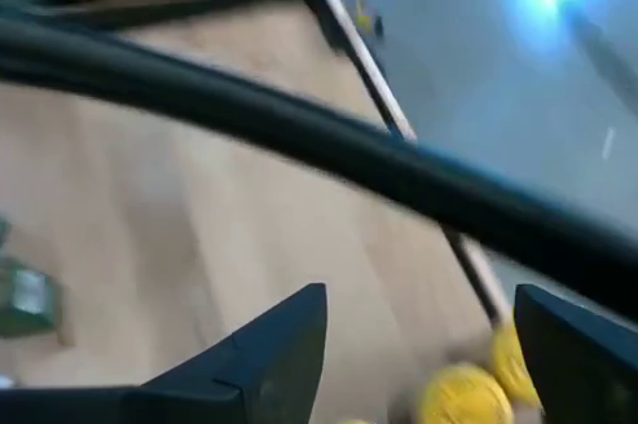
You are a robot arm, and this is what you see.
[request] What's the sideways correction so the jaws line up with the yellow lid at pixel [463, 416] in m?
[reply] 0.030 metres to the right
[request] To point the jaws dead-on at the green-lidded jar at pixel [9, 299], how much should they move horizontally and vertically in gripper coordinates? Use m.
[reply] 0.268 metres to the left, 0.090 metres down
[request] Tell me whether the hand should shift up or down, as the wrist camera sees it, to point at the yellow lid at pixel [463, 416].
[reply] down
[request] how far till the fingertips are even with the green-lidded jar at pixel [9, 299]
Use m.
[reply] 0.153 metres
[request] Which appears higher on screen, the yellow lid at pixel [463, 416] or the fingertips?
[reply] the fingertips
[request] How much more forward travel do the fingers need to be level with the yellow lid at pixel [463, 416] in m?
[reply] 0.066 metres
